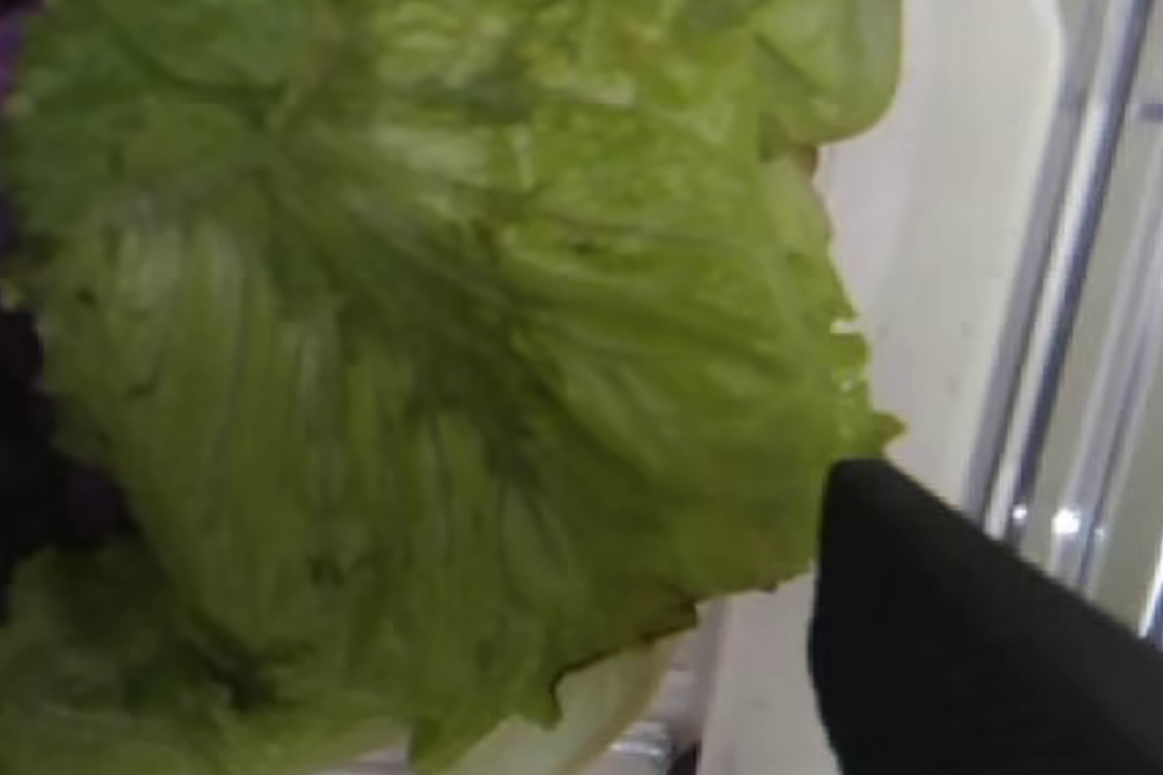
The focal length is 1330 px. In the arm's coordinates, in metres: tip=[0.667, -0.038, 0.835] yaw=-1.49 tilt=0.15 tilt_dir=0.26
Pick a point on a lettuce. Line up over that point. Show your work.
Lettuce: pixel (427, 282)
Going straight down, the gripper lands at: (404, 431)
Error right in the picture ~ 0.002 m
Error up in the picture ~ 0.018 m
Picture right, in the arm's axes = (cos(yaw), sin(yaw)) = (cos(-1.49), sin(-1.49)) = (0.081, -0.997)
Picture up, in the arm's axes = (-sin(yaw), cos(yaw)) = (0.997, 0.081)
Move = error right * picture right + error up * picture up = 0.002 * (0.081, -0.997) + 0.018 * (0.997, 0.081) = (0.018, -0.001) m
Target = tip + move = (0.667, -0.038) + (0.018, -0.001) = (0.685, -0.039) m
Length of the move = sqrt(0.018**2 + (-0.001)**2) = 0.018 m
Lined up before moving (within 0.02 m)? 0.018 < 0.02, so yes
